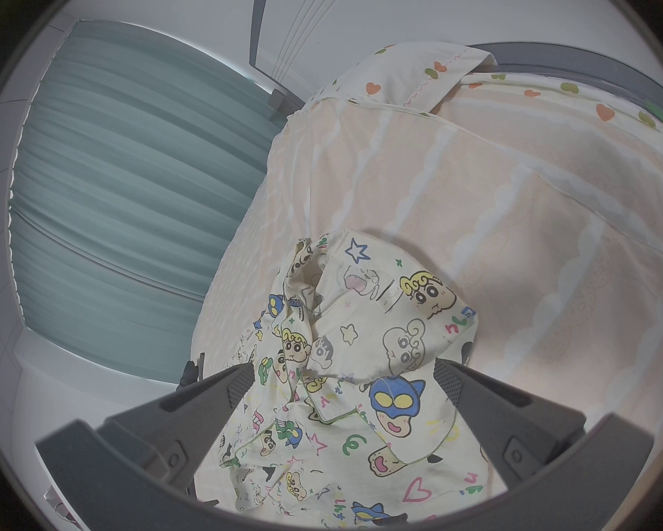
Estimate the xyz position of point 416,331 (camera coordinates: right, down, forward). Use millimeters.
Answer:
(68, 52, 141)

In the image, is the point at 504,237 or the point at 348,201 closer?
the point at 504,237

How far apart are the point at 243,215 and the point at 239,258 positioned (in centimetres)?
80.5

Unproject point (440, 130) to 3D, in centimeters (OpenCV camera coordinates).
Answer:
(10.3, -12.9, 14.4)

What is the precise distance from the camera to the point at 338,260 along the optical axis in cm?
20.4

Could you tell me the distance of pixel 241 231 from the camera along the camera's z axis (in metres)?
1.00

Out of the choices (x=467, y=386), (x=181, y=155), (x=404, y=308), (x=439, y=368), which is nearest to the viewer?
(x=467, y=386)

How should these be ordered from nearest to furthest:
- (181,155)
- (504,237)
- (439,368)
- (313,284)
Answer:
(439,368) → (504,237) → (313,284) → (181,155)

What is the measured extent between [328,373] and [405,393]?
0.10m

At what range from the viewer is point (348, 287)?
19.9cm

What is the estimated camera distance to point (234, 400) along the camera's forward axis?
7.0 centimetres

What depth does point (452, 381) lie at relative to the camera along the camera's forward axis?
0.07 meters

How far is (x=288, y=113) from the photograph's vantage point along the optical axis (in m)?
1.00

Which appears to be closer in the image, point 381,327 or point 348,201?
point 381,327

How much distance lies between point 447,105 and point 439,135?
15.9cm

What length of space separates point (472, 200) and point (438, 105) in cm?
22.0

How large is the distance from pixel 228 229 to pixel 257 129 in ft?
2.62

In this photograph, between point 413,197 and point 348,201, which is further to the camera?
point 348,201

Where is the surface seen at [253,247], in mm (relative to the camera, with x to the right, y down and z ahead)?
(-271, -62, 646)

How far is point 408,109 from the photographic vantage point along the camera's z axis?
0.16 meters

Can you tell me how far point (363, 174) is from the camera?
21.6 centimetres

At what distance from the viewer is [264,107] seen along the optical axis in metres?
1.13

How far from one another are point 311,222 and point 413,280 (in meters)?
0.17
